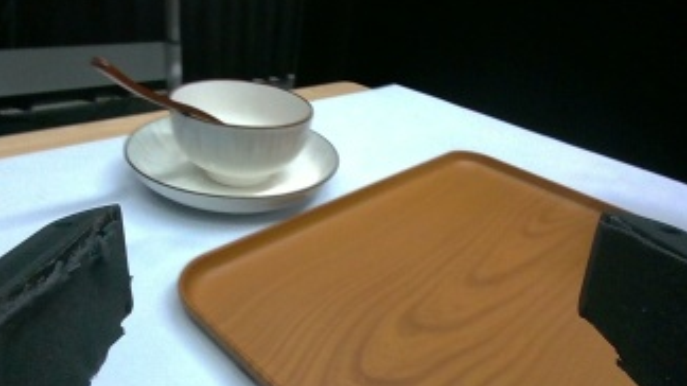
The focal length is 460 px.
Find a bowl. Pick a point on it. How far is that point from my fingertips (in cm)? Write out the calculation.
Where the fingertips would meet: at (353, 234), depth ≈ 11.2 cm
Bowl: at (240, 149), depth ≈ 33.5 cm
Ahead = object depth - fingertip depth = 33.5 - 11.2 = 22.3 cm
Right of the fingertips ≈ -6.1 cm
Down from the fingertips ≈ -4.9 cm
Distance = √(ahead² + right² + down²) = √(22.3² + (-6.1)² + (-4.9)²) = 23.6 cm
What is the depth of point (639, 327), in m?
0.075
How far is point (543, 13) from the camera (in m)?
1.114
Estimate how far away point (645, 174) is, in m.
0.547
